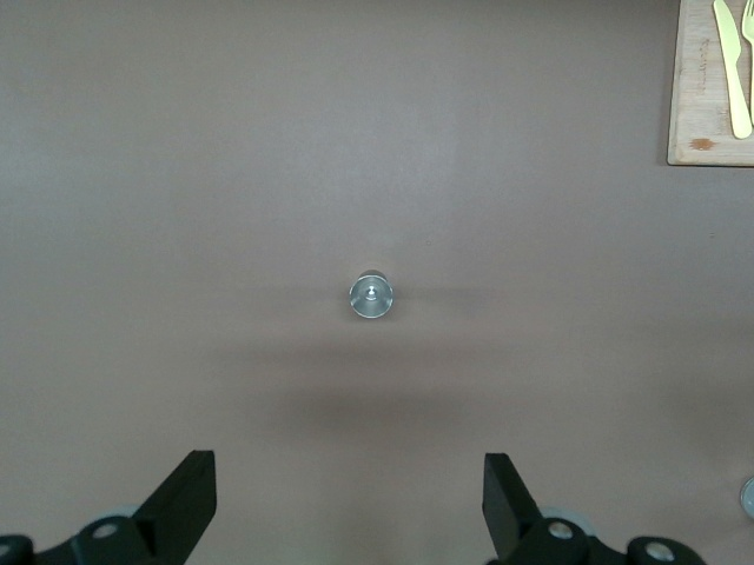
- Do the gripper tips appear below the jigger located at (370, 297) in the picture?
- yes
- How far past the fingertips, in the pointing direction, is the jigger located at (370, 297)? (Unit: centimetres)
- 44.0 cm
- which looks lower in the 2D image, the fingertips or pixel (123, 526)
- pixel (123, 526)
